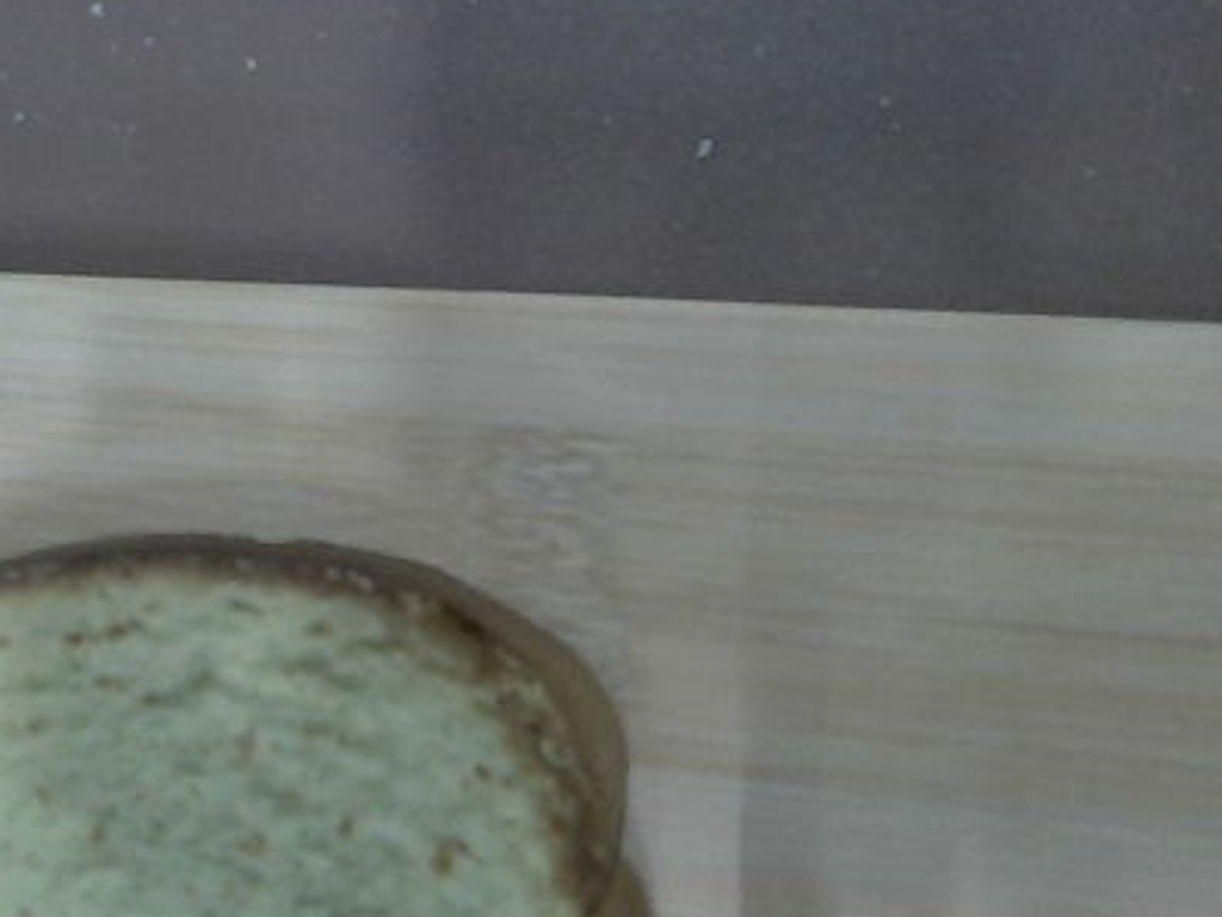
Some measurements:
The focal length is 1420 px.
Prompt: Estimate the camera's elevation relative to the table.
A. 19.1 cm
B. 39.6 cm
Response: A

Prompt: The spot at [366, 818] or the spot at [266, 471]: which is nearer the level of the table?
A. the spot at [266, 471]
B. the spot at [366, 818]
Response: A

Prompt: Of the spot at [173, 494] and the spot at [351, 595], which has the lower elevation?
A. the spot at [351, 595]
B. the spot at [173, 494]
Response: B

